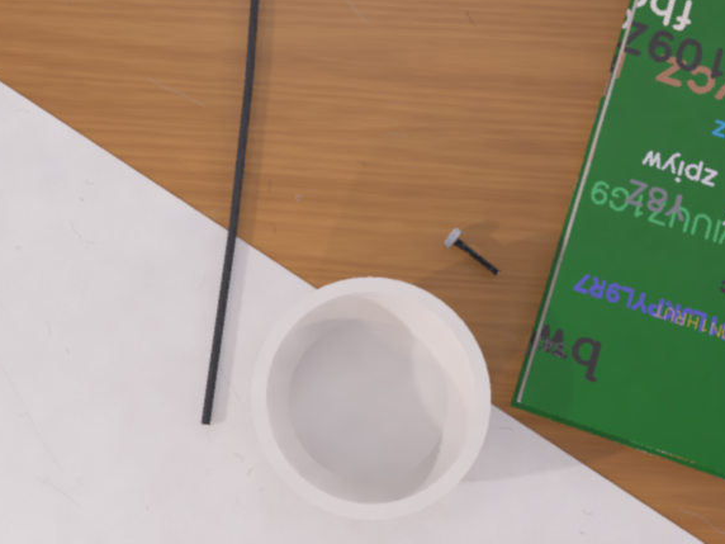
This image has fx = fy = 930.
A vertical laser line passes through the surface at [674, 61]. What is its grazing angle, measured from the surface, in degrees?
90
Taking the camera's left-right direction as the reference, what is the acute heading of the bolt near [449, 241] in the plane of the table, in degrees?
39
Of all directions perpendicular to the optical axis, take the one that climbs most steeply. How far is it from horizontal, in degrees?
11
